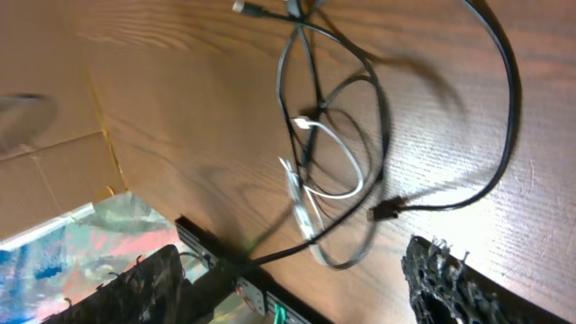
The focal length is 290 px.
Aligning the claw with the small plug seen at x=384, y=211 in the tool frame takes 4 in to the right and 4 in down.
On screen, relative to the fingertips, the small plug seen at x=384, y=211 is higher.
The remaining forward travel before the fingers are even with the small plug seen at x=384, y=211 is 7 in.
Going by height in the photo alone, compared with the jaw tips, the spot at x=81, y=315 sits lower.
